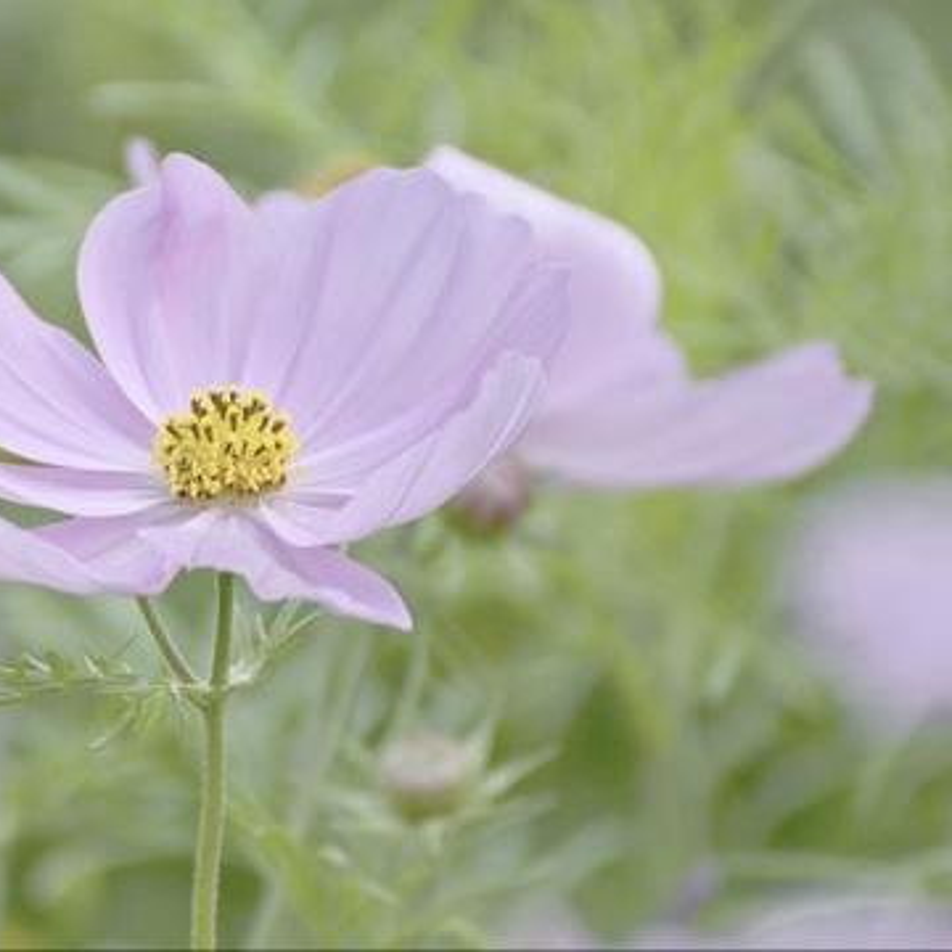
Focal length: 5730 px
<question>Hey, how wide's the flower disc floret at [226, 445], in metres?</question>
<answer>0.014 metres</answer>
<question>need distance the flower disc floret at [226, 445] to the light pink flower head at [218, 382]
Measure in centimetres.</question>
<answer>1.1 centimetres</answer>
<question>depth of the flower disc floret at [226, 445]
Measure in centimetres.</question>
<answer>55.2 centimetres</answer>
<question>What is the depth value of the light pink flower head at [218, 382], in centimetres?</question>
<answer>56.1 centimetres</answer>
